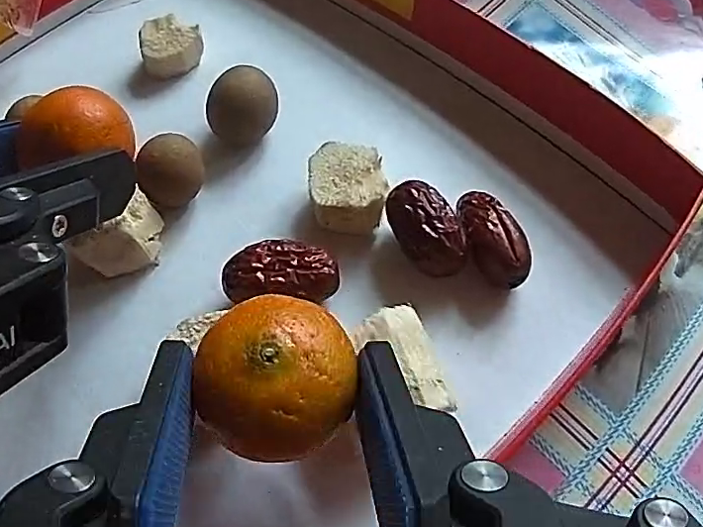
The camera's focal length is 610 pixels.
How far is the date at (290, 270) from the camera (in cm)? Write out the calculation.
Actual size ≈ 3.1 cm
Endpoints: (222, 270), (339, 270)
Size in pixels = 339 − 222 = 117 px
Depth = focal length × actual size ÷ size in pixels = 610 × 3.1 ÷ 117 = 16.2 cm
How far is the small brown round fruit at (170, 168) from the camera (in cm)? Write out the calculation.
Actual size ≈ 2.2 cm
Endpoints: (170, 133), (170, 207)
Size in pixels = 207 − 133 = 74 px
Depth = focal length × actual size ÷ size in pixels = 610 × 2.2 ÷ 74 = 18.1 cm
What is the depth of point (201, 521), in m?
0.138
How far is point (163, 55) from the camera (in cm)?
22.3
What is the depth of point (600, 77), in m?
0.213
